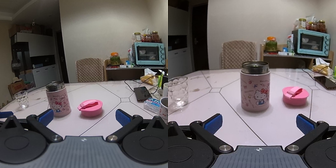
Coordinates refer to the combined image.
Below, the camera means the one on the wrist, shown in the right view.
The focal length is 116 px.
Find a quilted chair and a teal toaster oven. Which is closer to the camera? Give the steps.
Quilted chair: pixel (239, 54), depth ≈ 132.6 cm
Teal toaster oven: pixel (311, 43), depth ≈ 120.0 cm
Comparison: 120.0 < 132.6
Closer: teal toaster oven
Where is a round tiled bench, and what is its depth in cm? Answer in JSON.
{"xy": [328, 108], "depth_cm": 32.4}
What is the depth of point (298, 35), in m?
1.145
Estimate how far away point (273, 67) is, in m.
1.448
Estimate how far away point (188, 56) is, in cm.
259.4
